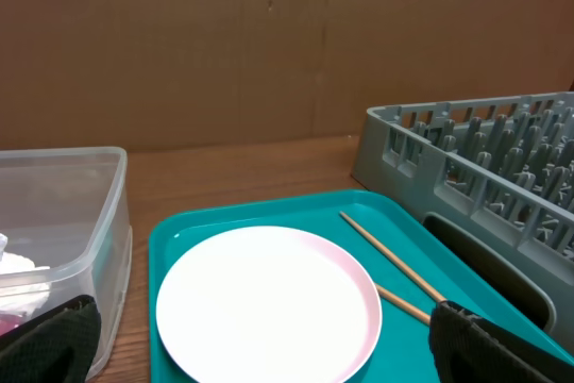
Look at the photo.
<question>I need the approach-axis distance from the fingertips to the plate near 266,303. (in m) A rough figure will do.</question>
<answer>0.16 m</answer>
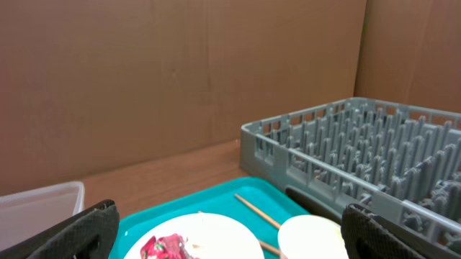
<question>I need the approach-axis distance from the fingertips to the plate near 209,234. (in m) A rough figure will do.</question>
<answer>0.19 m</answer>
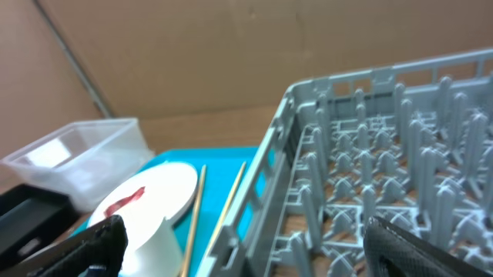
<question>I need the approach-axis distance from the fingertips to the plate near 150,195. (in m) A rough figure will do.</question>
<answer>0.28 m</answer>
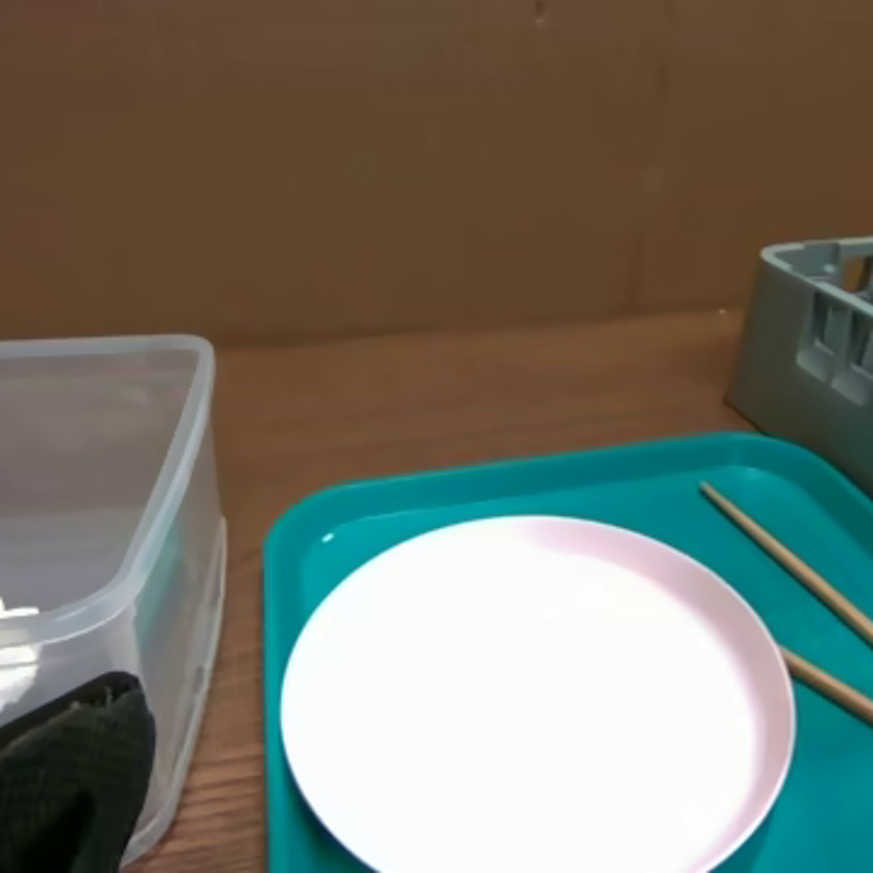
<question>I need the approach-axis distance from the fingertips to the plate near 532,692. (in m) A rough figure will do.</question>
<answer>0.16 m</answer>
